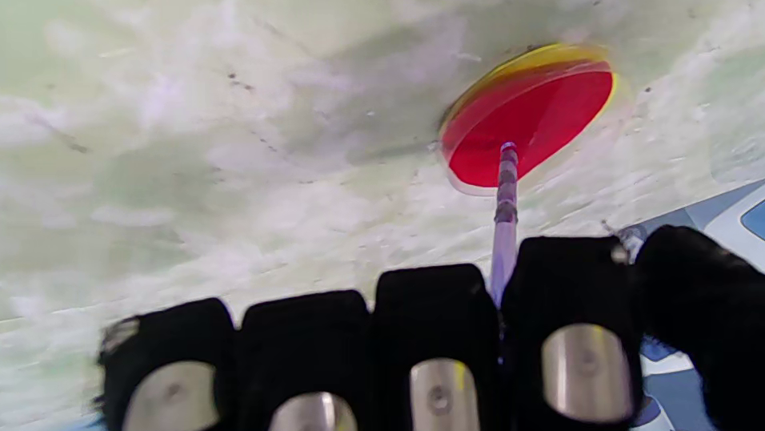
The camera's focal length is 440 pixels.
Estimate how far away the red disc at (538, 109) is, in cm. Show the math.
Real size ≈ 7.6 cm
Opposite edges: (450, 168), (607, 64)
Apparent size = sqrt((607 - 450)^2 + (168 - 64)^2) = 188 px
Depth = focal length * real size / apparent size = 440 * 7.6 / 188 = 17.8 cm
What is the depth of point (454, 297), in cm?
7.7
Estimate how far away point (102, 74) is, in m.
0.111
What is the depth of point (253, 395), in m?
0.063
